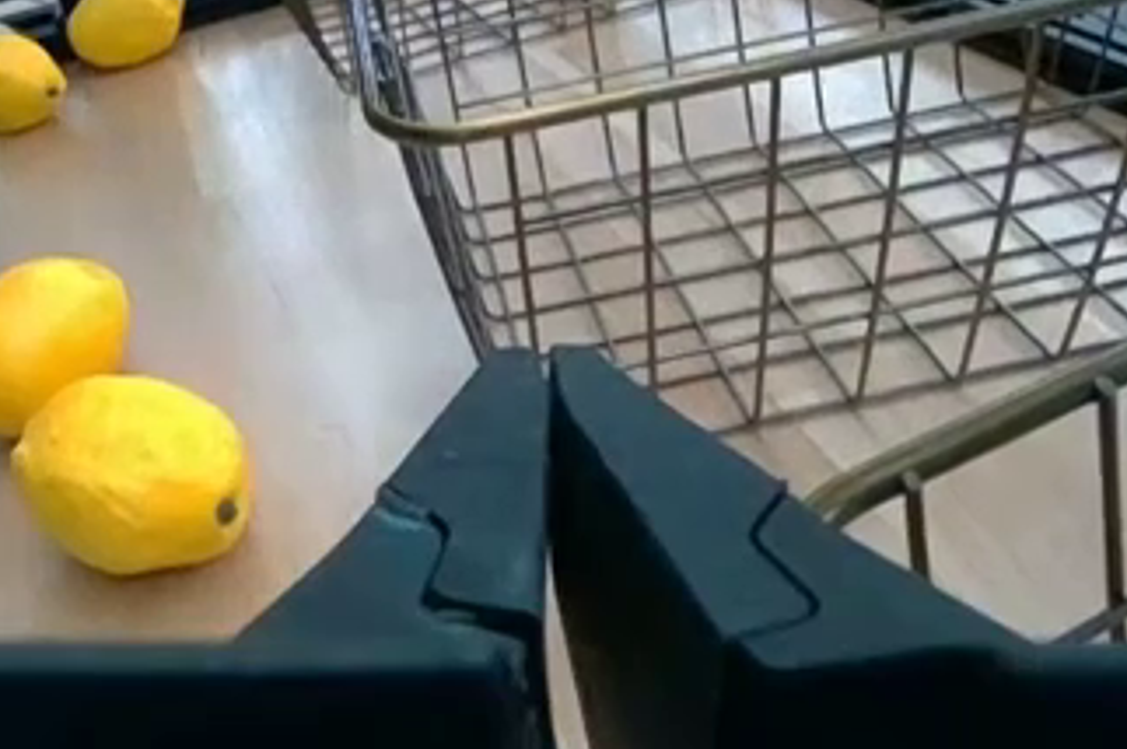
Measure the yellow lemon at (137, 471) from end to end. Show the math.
Physical span ≈ 5.7 cm
Opposite edges: (26, 490), (244, 454)
Apparent span = √((244 − 26)² + (490 − 454)²) = 221 px
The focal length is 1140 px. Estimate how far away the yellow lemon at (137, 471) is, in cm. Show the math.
Depth = focal length × physical span / apparent span = 1140 × 5.7 / 221 = 29.4 cm
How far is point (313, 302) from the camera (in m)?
0.41
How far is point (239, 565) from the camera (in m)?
0.30
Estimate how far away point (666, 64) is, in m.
0.50
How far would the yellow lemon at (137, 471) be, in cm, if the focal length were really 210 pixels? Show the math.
Depth = focal length × physical span / apparent span = 210 × 5.7 / 221 = 5.4 cm
